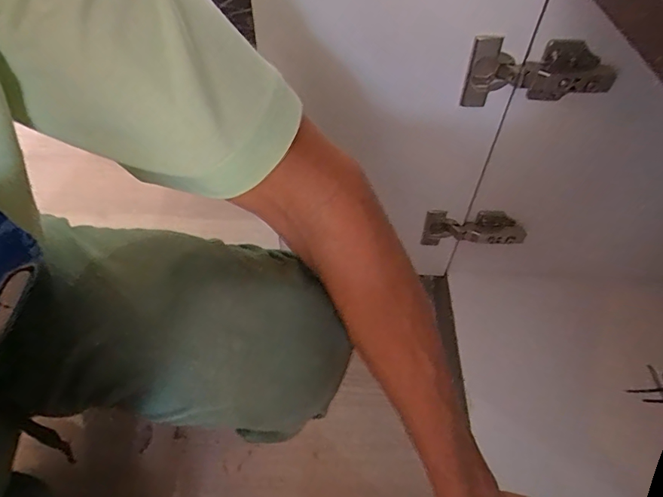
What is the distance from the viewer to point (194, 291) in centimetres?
25.5

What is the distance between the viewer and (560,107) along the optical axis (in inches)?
16.17

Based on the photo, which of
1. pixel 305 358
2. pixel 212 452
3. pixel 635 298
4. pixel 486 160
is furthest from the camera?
pixel 635 298

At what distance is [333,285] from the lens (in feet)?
0.848

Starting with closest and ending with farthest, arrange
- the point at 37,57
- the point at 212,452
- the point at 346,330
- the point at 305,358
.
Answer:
1. the point at 37,57
2. the point at 305,358
3. the point at 346,330
4. the point at 212,452

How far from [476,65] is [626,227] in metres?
0.325

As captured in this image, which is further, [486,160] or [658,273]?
[658,273]

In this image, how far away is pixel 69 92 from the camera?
7.57 inches

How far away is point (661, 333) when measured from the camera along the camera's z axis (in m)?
0.587

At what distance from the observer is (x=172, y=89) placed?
0.190m

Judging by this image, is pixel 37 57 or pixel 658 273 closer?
pixel 37 57

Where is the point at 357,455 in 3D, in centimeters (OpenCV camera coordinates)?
(3.3, 26.0, 53.3)

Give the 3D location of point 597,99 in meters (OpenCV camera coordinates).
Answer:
(0.246, -0.138, 0.392)

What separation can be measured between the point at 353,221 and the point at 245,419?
12.6 cm

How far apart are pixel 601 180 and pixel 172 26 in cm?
50.1

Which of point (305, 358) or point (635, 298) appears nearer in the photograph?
point (305, 358)

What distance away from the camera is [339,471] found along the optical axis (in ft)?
1.708

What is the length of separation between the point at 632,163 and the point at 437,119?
0.768 ft

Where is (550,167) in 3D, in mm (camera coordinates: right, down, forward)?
(258, -96, 501)

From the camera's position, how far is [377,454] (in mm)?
534

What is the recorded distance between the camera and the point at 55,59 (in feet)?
0.596

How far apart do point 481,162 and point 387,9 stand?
21.0 cm

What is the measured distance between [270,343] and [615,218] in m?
0.506
